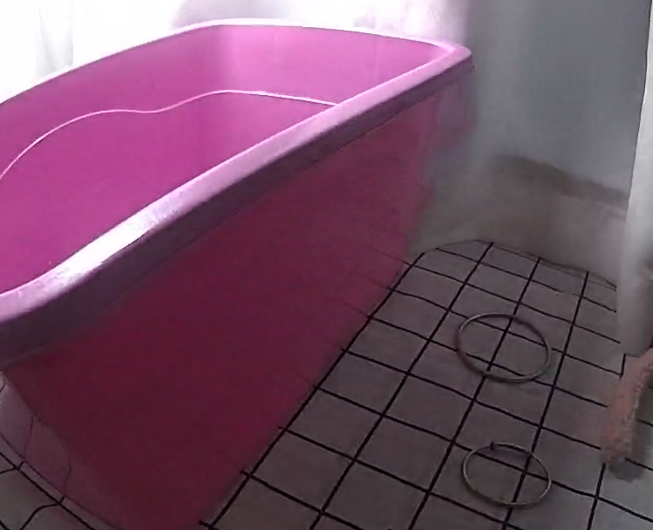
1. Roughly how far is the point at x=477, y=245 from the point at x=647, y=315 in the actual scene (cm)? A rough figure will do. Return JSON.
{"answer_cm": 17}
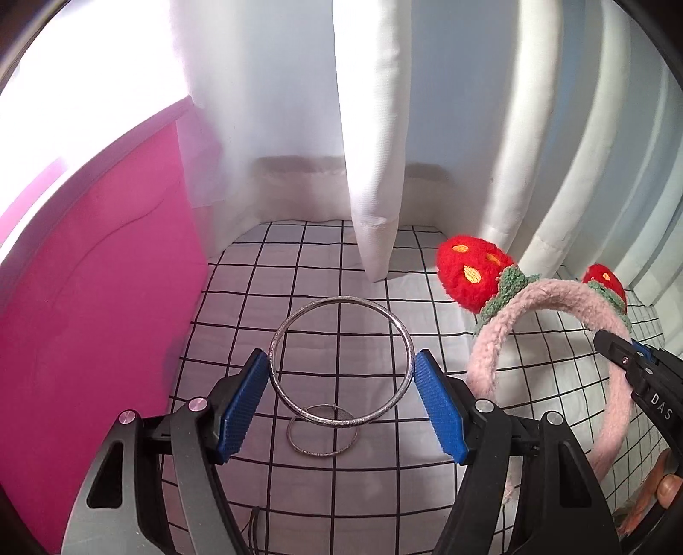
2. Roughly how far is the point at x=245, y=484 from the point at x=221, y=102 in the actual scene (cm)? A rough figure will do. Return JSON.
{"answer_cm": 31}
